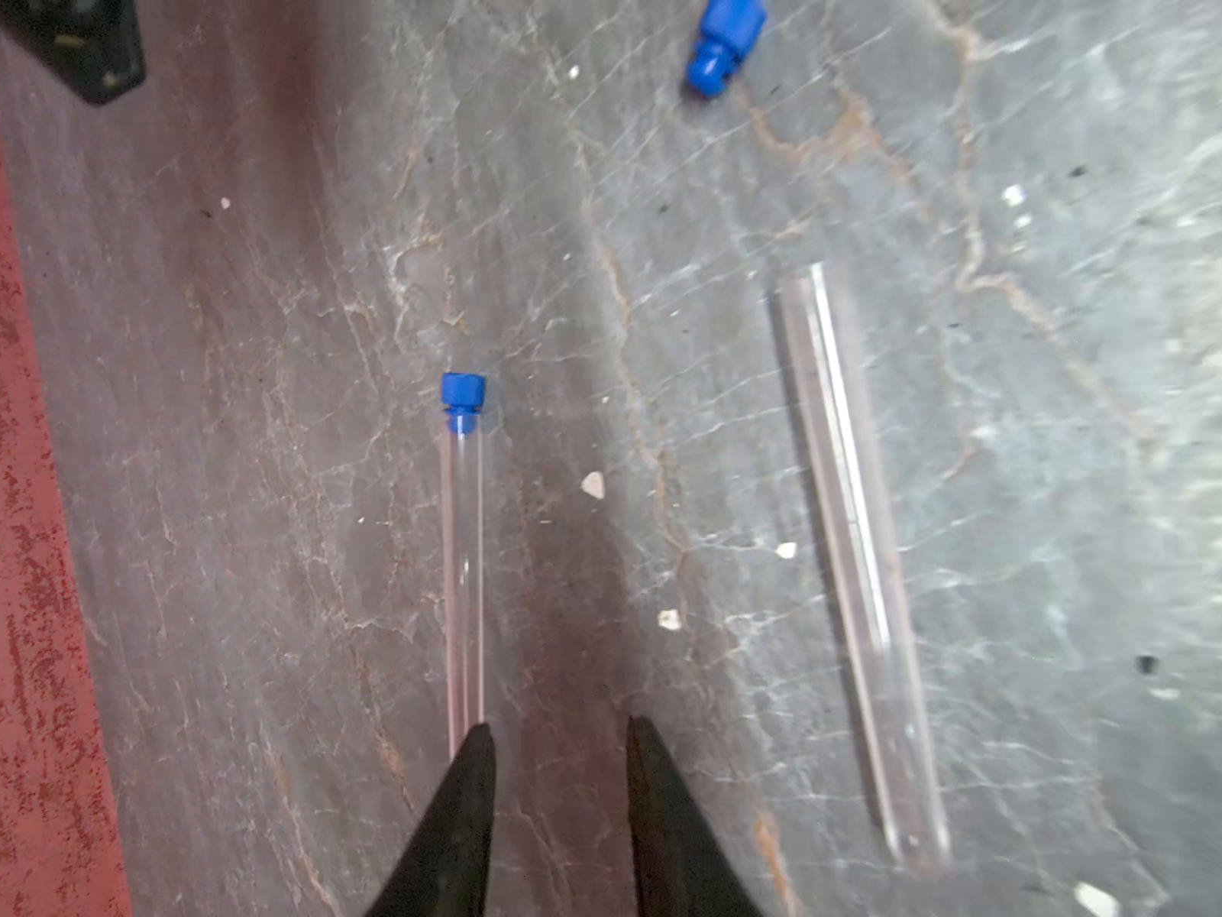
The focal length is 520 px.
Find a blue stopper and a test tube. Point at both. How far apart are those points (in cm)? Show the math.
Blue stopper: pixel (462, 387), depth ≈ 18.7 cm
Test tube: pixel (823, 338), depth ≈ 14.0 cm
Offset across the image ≈ 10.8 cm
Depth offset = 18.7 - 14.0 = 4.7 cm
Straight-line distance = sqrt(offset across the image^2 + depth offset^2) = sqrt(10.8^2 + 4.7^2) = 11.8 cm
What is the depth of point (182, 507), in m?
0.32
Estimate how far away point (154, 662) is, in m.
0.36
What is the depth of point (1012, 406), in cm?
12.2
